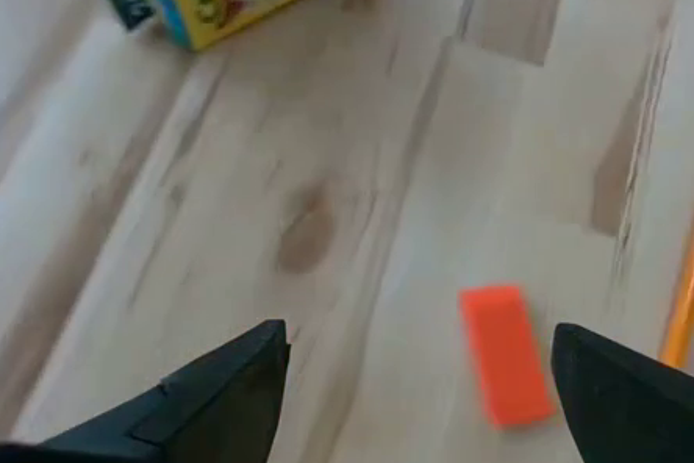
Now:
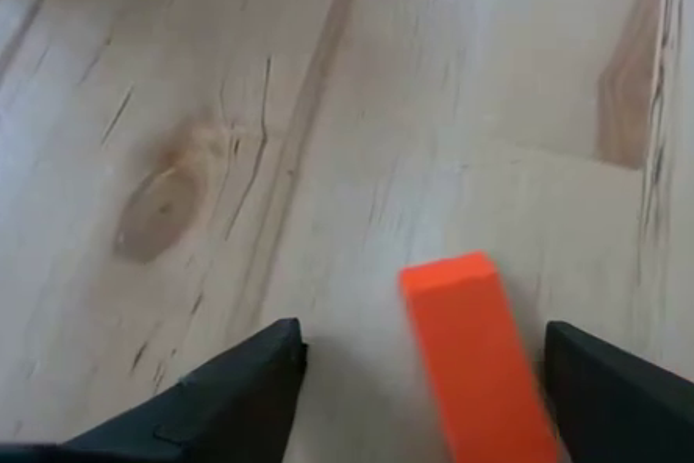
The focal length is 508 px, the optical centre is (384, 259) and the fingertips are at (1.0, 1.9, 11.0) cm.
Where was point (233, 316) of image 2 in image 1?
[354, 316]
